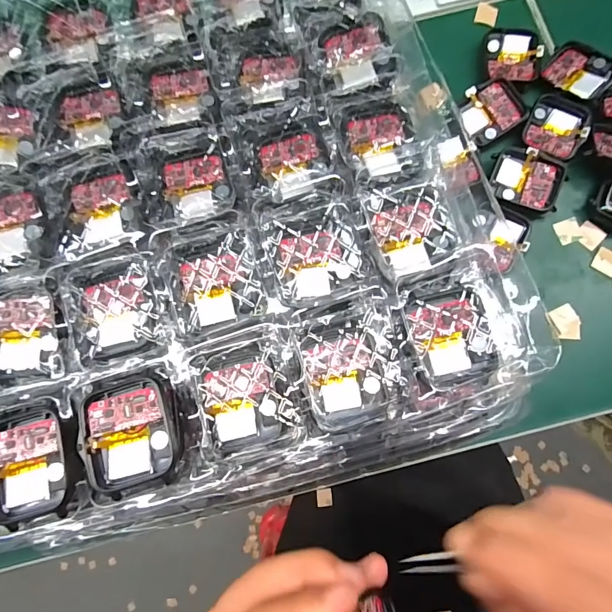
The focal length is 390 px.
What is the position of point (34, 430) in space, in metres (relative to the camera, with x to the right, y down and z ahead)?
(-0.119, 0.055, 0.172)

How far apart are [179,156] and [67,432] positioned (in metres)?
0.14

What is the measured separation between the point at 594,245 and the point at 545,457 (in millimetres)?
877

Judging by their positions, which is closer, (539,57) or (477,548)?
(477,548)

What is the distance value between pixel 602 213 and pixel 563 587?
217mm

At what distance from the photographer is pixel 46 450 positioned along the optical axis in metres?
0.17

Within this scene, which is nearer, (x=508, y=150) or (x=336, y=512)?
(x=508, y=150)

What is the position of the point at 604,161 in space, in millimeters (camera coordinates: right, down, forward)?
(192, -92, 251)

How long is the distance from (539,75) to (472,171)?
86mm

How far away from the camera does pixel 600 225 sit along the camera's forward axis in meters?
0.25

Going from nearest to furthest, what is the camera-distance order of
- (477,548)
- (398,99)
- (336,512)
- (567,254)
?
(477,548), (398,99), (567,254), (336,512)

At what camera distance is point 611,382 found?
0.24m

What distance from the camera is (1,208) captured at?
8.03 inches

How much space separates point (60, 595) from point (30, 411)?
3.360 ft

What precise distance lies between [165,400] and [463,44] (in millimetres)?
312

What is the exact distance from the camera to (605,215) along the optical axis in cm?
24.8

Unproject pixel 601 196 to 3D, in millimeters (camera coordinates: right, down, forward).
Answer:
(190, -70, 250)

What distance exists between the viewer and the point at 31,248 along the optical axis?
0.654 feet

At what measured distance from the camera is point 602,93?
0.26 metres

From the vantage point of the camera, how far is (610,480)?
91.1cm

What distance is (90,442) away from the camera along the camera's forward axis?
0.543 ft

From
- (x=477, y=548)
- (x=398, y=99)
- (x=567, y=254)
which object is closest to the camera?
(x=477, y=548)

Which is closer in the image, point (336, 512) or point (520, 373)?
point (520, 373)
